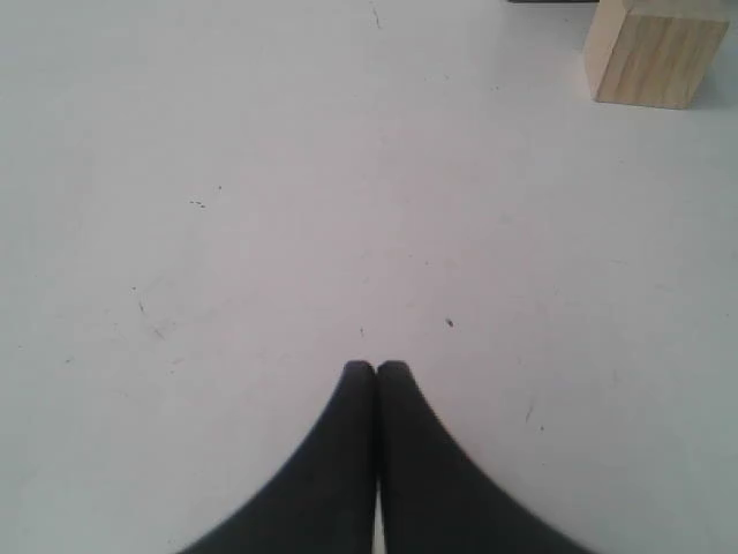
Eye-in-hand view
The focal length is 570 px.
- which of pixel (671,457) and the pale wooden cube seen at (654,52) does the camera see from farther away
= pale wooden cube seen at (654,52)
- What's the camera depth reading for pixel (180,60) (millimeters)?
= 446
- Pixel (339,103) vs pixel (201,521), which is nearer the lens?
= pixel (201,521)
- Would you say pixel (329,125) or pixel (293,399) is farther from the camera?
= pixel (329,125)
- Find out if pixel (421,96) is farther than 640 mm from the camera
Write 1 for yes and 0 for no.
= 0
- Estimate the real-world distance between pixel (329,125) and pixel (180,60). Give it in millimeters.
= 142
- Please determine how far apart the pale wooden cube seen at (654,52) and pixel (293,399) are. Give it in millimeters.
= 340
